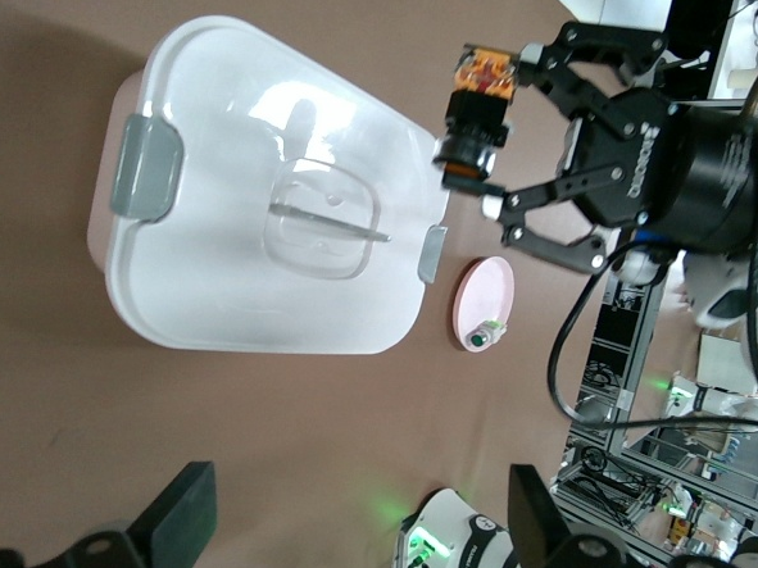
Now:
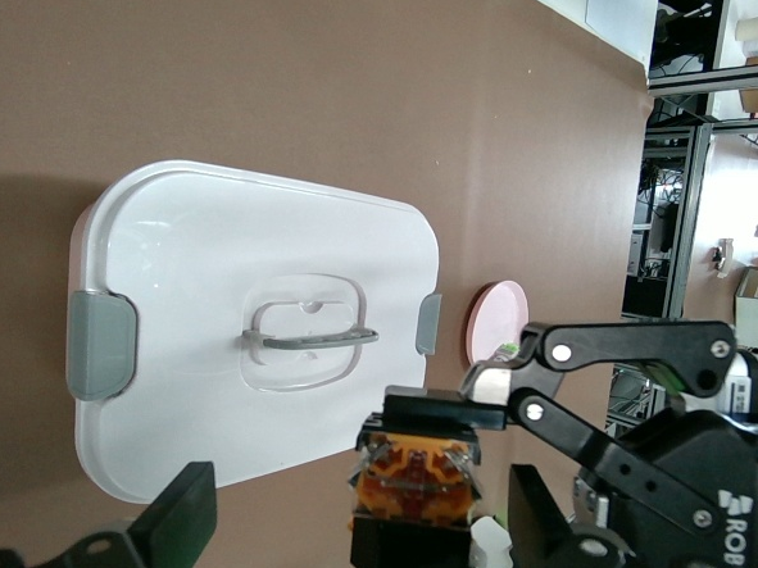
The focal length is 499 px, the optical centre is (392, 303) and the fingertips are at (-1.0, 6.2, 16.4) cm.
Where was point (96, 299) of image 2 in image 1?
[151, 123]
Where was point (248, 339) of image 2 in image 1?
[273, 209]
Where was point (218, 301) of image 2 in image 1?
[253, 163]
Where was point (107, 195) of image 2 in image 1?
[171, 34]
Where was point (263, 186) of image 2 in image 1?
[307, 69]
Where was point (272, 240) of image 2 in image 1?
[308, 123]
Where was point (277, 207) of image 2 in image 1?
[316, 93]
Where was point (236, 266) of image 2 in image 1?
[274, 136]
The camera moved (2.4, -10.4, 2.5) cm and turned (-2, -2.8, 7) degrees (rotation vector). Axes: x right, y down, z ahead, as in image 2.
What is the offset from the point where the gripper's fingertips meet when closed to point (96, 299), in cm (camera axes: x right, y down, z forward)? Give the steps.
In image 1: (151, 123)
Lens distortion: small
Corrected for the turn = (151, 123) rotated by (2, 2.8, -7) degrees = (157, 137)
Shift in y = 137 - 299 = -162 px
Pixels from centre = 137 - 303 = -166 px
Depth = (focal length × move down - pixels from centre × move ahead) / shift = (499 × (-10.4) - (-166) × 2.5) / (-162) = (-5189.6 - (-415)) / (-162) = -4774.6 / (-162) = 29.5 cm
Right of the camera ≈ -17.7 cm
Down from the camera ≈ -0.2 cm
From the fingertips = (right, down, depth) - fingertips = (-17.7, -0.2, 29.5) - (-1.0, 6.2, 16.4) = (-16.7, -6.4, 13.1) cm
Between the fingers? no
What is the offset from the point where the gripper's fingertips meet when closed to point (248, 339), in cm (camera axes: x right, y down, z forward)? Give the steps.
In image 1: (273, 209)
Lens distortion: small
Corrected for the turn = (273, 209) rotated by (2, 2.8, -7) degrees = (286, 206)
Shift in y = 206 - 339 = -133 px
Pixels from centre = 206 - 303 = -97 px
Depth = (focal length × move down - pixels from centre × move ahead) / shift = (499 × (-10.4) - (-97) × 2.5) / (-133) = (-5189.6 - (-242.5)) / (-133) = -4947.1 / (-133) = 37.2 cm
Right of the camera = (x - centre x) × depth / focal length = (248 - 392) × 37.2 / 499 = -10.7 cm
Down from the camera = (y - centre y) × depth / focal length = (339 - 303) × 37.2 / 499 = 2.7 cm
From the fingertips = (right, down, depth) - fingertips = (-10.7, 2.7, 37.2) - (-1.0, 6.2, 16.4) = (-9.7, -3.5, 20.8) cm
Between the fingers? no
